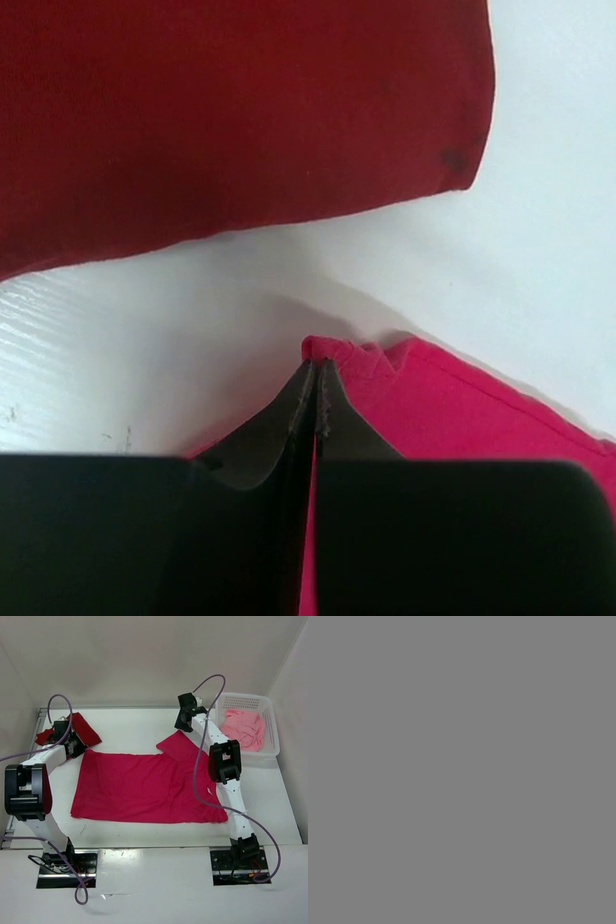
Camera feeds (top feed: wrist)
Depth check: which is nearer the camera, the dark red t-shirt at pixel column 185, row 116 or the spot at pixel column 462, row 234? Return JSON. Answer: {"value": "dark red t-shirt at pixel column 185, row 116"}
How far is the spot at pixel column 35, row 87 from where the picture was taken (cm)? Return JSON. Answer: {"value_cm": 12.9}
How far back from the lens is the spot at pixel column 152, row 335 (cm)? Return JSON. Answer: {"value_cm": 19.1}
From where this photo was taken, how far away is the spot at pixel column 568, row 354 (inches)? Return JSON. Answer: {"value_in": 10.3}
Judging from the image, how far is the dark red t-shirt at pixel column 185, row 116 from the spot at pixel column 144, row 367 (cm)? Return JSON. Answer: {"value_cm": 9.4}
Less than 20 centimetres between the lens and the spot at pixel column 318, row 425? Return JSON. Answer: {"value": true}
